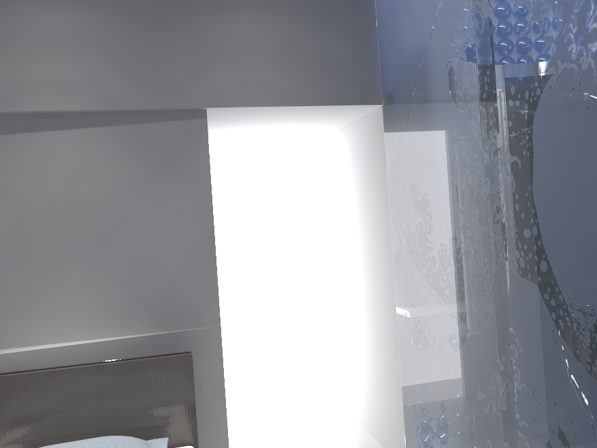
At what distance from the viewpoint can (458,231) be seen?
2518 mm

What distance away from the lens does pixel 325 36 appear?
318cm

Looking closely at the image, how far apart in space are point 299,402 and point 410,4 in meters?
3.08

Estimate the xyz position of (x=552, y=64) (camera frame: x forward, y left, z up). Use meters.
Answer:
(1.82, -0.77, 0.48)

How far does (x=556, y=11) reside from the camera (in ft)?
5.86

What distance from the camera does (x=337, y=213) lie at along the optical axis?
4.26m

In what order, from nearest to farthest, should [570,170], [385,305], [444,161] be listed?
[570,170], [444,161], [385,305]

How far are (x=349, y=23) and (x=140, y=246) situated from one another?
1.60 metres

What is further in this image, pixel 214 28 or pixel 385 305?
pixel 385 305

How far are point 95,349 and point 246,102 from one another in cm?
141

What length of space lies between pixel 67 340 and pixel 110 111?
1.12 meters

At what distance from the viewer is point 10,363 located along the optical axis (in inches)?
108

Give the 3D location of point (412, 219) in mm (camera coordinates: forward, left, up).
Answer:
(2957, -561, 22)

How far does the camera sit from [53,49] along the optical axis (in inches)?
112

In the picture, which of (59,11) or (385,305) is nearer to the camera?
(59,11)

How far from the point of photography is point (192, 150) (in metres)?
3.03

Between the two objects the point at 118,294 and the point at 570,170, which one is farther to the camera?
the point at 118,294

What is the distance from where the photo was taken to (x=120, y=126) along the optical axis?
2.95m

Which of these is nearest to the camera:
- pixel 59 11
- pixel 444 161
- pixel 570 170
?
pixel 570 170

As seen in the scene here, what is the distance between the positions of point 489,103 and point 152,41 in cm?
167

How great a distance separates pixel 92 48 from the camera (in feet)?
9.44

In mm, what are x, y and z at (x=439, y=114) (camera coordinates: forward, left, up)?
(2608, -611, 477)

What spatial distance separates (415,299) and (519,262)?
97 cm
